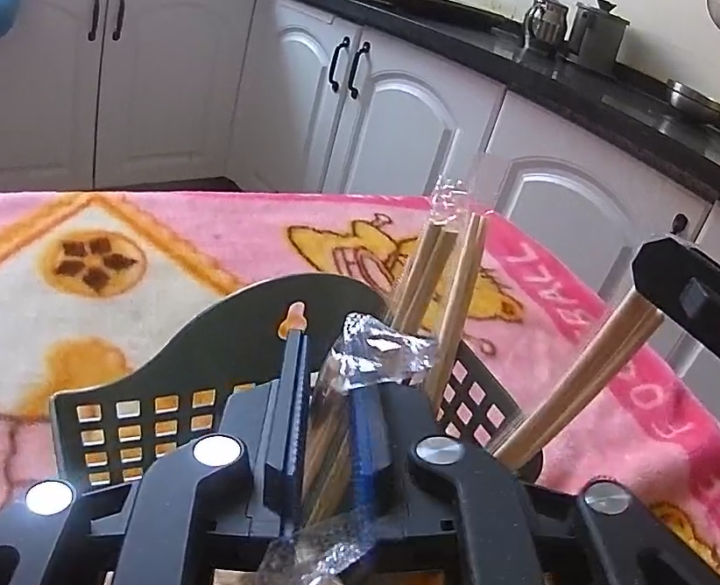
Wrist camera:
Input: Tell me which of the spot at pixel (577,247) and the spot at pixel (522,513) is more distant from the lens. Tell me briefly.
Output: The more distant is the spot at pixel (577,247).
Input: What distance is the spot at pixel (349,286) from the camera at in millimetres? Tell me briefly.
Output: It's about 200 mm away.
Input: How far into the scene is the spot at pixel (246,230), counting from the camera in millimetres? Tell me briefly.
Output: I'd estimate 501 mm.
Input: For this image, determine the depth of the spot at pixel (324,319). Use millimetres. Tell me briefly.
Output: The spot at pixel (324,319) sits about 200 mm away.
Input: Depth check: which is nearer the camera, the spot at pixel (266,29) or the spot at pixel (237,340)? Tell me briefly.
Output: Looks like the spot at pixel (237,340).
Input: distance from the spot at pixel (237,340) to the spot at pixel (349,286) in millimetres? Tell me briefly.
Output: roughly 45 mm
